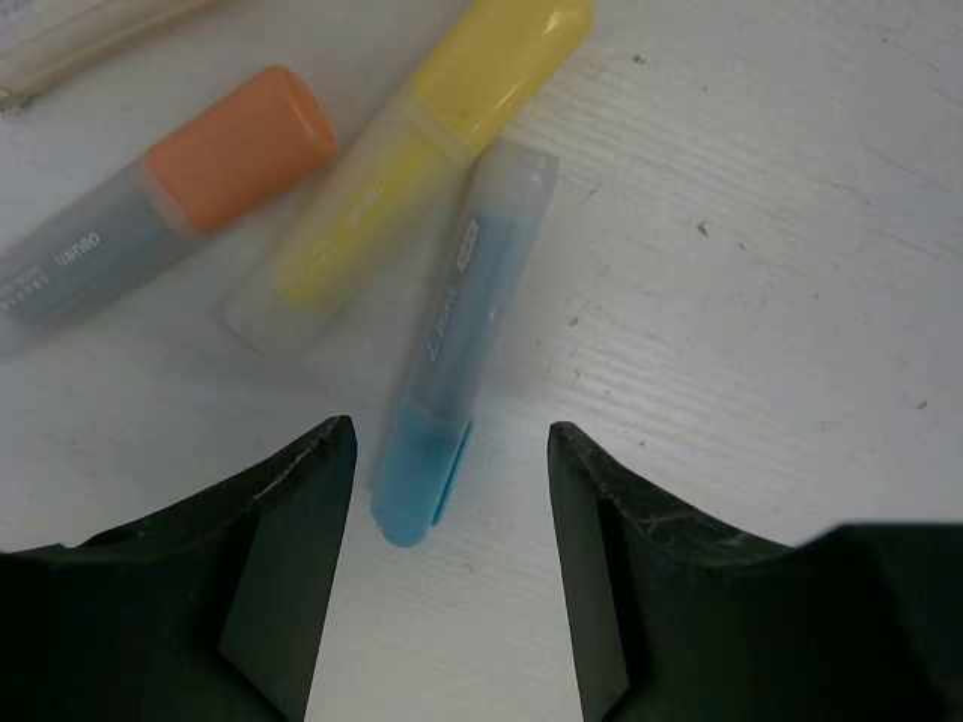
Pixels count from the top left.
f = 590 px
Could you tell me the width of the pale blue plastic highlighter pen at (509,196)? ~2.0 cm.
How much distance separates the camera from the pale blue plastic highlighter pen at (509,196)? ~15.0 cm.
